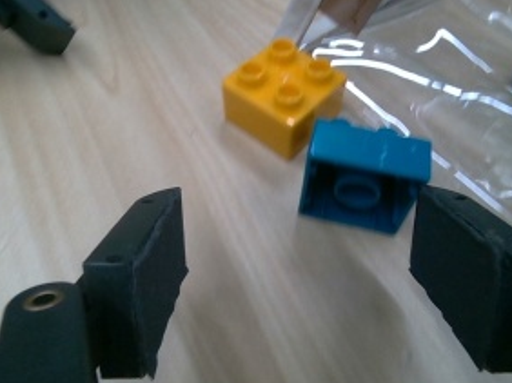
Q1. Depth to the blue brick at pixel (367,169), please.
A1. 101 millimetres.

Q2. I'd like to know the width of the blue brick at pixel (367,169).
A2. 30 millimetres.

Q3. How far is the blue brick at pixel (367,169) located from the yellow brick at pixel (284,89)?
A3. 44 millimetres.

